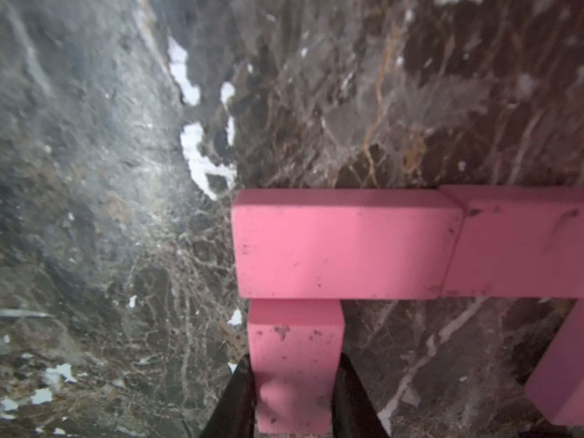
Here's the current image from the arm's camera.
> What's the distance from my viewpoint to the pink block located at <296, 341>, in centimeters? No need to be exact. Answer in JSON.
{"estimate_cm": 7}
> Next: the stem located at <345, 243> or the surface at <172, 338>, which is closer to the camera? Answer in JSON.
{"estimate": "stem located at <345, 243>"}
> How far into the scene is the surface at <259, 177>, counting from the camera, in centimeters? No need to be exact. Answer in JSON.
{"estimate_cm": 8}
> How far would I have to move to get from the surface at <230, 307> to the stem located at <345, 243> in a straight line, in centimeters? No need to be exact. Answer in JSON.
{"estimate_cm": 5}
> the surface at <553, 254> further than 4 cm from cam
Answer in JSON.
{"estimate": true}
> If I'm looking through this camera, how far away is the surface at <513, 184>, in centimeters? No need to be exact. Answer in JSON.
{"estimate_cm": 8}
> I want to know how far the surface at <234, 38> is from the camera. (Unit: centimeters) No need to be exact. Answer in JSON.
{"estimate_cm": 6}
